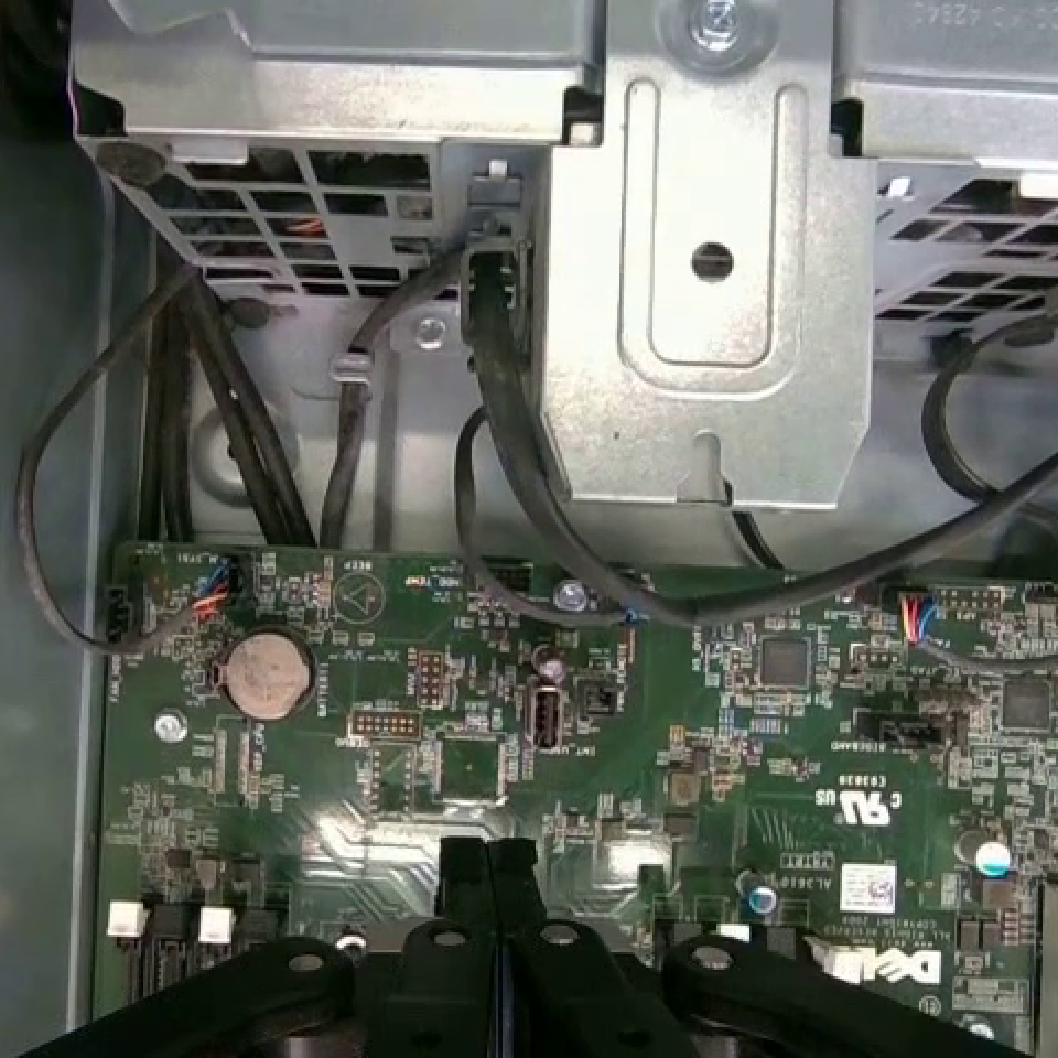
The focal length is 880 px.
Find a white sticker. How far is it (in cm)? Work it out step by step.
Pixel: (867, 882)
Opposite edges: (840, 888), (895, 888)
Span in the image = 895 - 840 = 55 px
Actual span: about 1.3 cm
Depth = focal length * actual span / span in the image = 880 * 1.3 / 55 = 20.8 cm
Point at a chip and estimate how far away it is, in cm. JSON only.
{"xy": [783, 655], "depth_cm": 20.8}
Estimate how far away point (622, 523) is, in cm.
22.2
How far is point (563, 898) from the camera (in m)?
0.21
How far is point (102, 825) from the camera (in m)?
0.21
